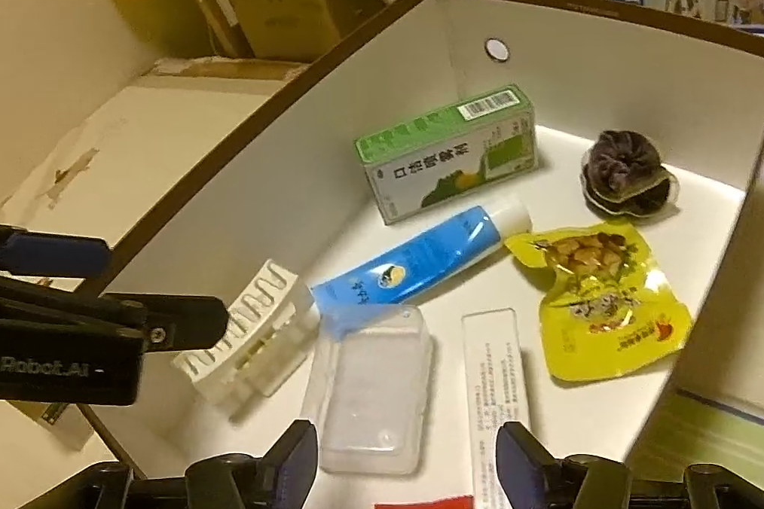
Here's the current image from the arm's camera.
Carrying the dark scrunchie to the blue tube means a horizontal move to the left in the frame.
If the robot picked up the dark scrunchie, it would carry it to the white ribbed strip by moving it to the left in the frame.
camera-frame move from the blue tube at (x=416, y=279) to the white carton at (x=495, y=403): 3.3 cm to the right, 5.6 cm down and 8.4 cm back
